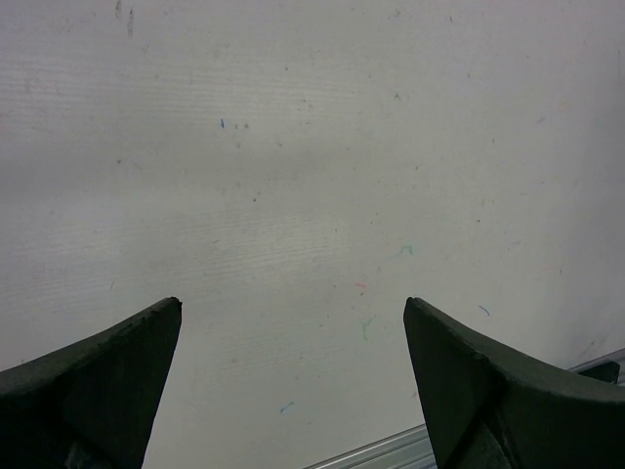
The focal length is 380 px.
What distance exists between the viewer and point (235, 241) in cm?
31.4

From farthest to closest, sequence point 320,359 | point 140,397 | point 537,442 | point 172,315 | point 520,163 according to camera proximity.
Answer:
point 520,163
point 320,359
point 172,315
point 140,397
point 537,442

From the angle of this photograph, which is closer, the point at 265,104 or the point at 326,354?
the point at 265,104

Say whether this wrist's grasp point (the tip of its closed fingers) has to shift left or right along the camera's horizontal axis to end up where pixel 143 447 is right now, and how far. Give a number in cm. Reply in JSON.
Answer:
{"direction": "left", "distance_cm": 4.4}

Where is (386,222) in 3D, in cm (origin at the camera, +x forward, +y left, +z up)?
(37.0, -6.5, 1.5)

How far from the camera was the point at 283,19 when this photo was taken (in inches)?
11.32

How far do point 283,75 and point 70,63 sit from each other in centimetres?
14.4

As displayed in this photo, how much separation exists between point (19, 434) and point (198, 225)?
0.243 meters

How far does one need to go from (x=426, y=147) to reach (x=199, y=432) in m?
0.339

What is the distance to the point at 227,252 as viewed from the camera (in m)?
0.313

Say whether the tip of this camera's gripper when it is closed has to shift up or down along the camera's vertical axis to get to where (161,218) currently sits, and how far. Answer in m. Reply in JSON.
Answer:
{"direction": "up", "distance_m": 0.039}

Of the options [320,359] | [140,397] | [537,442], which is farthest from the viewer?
[320,359]

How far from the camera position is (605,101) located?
0.460 m

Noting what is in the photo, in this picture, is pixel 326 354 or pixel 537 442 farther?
pixel 326 354

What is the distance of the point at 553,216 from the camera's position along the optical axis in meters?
0.470

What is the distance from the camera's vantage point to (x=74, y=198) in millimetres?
260

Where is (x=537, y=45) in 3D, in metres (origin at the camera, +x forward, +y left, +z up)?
(0.396, -0.230, 0.202)

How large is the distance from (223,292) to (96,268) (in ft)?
0.315

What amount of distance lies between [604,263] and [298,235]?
0.475m

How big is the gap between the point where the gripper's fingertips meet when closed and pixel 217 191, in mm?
176

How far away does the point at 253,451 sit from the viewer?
0.370 metres

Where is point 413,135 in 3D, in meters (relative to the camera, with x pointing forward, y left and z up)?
(0.359, -0.090, 0.097)

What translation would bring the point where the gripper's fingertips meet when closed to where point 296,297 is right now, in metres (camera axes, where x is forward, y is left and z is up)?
(0.201, 0.012, -0.030)

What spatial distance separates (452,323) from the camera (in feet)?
0.363

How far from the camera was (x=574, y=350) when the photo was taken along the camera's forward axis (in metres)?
0.561

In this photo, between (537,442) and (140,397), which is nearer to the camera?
(537,442)

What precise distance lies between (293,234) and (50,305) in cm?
18.9
